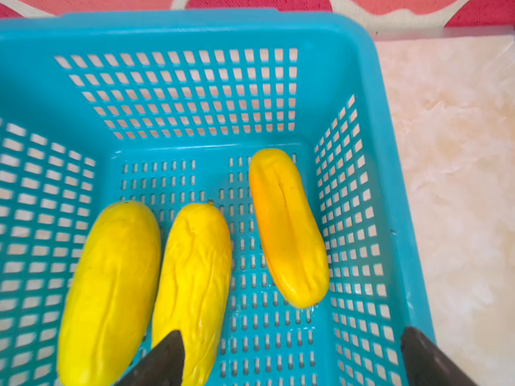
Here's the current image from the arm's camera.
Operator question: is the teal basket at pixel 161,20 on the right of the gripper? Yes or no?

No

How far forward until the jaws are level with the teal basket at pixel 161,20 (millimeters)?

Roughly 126 mm

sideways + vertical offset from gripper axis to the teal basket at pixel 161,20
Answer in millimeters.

82 mm to the left, 109 mm up

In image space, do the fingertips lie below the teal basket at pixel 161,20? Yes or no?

Yes

